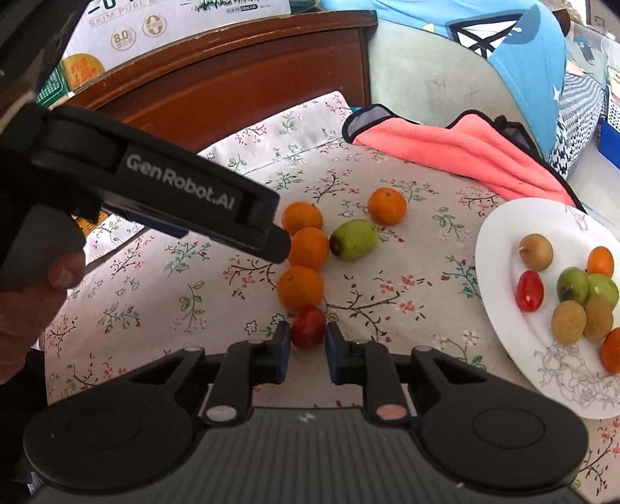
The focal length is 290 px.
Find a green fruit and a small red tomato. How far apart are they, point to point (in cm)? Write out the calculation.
Green fruit: pixel (353, 239), depth: about 19.8 cm
Small red tomato: pixel (308, 327), depth: about 14.2 cm
Difference in the image plane: about 5.7 cm
Depth difference = 19.8 - 14.2 = 5.6 cm
Distance = sqrt(difference in the image plane^2 + depth difference^2) = sqrt(5.7^2 + 5.6^2) = 8.0 cm
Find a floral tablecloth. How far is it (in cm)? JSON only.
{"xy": [163, 295], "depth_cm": 22.0}
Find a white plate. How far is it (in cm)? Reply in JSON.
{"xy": [500, 233], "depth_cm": 19.1}
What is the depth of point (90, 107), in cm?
20.8
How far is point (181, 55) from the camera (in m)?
0.236
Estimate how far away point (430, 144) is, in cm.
28.0
